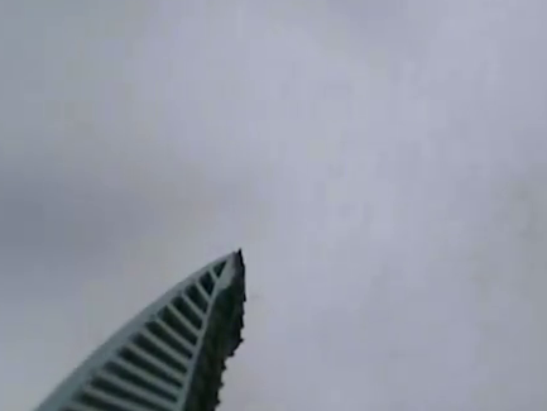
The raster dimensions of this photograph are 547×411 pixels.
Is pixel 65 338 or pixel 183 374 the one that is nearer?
pixel 183 374

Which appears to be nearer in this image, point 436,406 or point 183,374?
point 183,374

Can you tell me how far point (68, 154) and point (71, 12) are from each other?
0.05 m

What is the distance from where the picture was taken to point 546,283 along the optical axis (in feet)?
0.67

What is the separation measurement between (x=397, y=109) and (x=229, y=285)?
0.10 meters

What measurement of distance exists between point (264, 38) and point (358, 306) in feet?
0.33

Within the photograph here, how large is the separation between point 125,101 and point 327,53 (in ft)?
0.22

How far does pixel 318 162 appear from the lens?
19.3cm

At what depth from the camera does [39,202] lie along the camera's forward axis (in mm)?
199

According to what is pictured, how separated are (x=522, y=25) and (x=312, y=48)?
6.7cm

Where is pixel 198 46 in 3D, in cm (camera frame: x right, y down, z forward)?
(-2.4, -5.1, 18.3)

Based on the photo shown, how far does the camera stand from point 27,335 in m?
0.21

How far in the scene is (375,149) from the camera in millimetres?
191

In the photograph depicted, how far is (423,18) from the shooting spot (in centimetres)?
17.9

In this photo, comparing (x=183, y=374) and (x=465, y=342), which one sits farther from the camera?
(x=465, y=342)

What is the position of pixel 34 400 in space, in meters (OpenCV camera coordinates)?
(-0.091, 0.074, 0.223)

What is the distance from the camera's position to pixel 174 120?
19.0cm

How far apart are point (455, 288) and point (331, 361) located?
0.173 feet

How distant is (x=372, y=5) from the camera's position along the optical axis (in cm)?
17.8

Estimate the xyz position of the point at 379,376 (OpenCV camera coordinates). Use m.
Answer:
(0.040, 0.064, 0.216)

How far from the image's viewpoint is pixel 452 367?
0.701 ft
